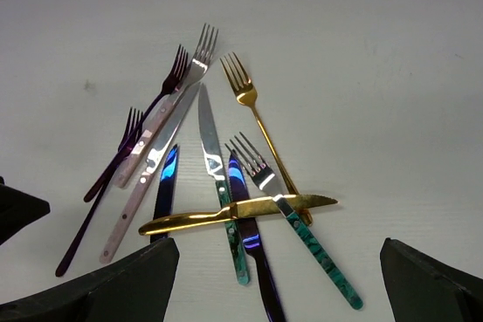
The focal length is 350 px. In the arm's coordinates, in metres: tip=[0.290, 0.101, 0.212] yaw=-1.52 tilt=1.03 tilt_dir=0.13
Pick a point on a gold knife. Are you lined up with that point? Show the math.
Gold knife: at (263, 206)
Where the gripper would land, going straight down: (308, 252)
Offset right in the picture ≈ -0.046 m
Offset up in the picture ≈ 0.048 m
Picture right, in the arm's axes = (cos(yaw), sin(yaw)) = (cos(-1.52), sin(-1.52)) = (0.051, -0.999)
Picture up, in the arm's axes = (-sin(yaw), cos(yaw)) = (0.999, 0.051)
Move = offset right × picture right + offset up × picture up = -0.046 × (0.051, -0.999) + 0.048 × (0.999, 0.051) = (0.046, 0.048) m
Goal = tip + move = (0.290, 0.101) + (0.046, 0.048) = (0.336, 0.149) m
Length of the move = √(0.046² + 0.048²) = 0.066 m
Lined up (within 0.02 m)? 0.066 ≥ 0.02, so no
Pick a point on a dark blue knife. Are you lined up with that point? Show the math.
Dark blue knife: at (239, 193)
Where the gripper would land, going straight down: (308, 252)
Offset right in the picture ≈ -0.072 m
Offset up in the picture ≈ 0.064 m
Picture right, in the arm's axes = (cos(yaw), sin(yaw)) = (cos(-1.52), sin(-1.52)) = (0.051, -0.999)
Picture up, in the arm's axes = (-sin(yaw), cos(yaw)) = (0.999, 0.051)
Move = offset right × picture right + offset up × picture up = -0.072 × (0.051, -0.999) + 0.064 × (0.999, 0.051) = (0.060, 0.075) m
Goal = tip + move = (0.290, 0.101) + (0.060, 0.075) = (0.350, 0.176) m
Length of the move = √(0.060² + 0.075²) = 0.096 m
Lined up (within 0.02 m)? 0.096 ≥ 0.02, so no
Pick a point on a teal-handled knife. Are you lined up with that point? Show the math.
Teal-handled knife: at (208, 133)
Where the gripper would land, going straight down: (308, 252)
Offset right in the picture ≈ -0.110 m
Offset up in the picture ≈ 0.134 m
Picture right, in the arm's axes = (cos(yaw), sin(yaw)) = (cos(-1.52), sin(-1.52)) = (0.051, -0.999)
Picture up, in the arm's axes = (-sin(yaw), cos(yaw)) = (0.999, 0.051)
Move = offset right × picture right + offset up × picture up = -0.110 × (0.051, -0.999) + 0.134 × (0.999, 0.051) = (0.128, 0.117) m
Goal = tip + move = (0.290, 0.101) + (0.128, 0.117) = (0.418, 0.218) m
Length of the move = √(0.128² + 0.117²) = 0.173 m
Lined up (within 0.02 m)? 0.173 ≥ 0.02, so no
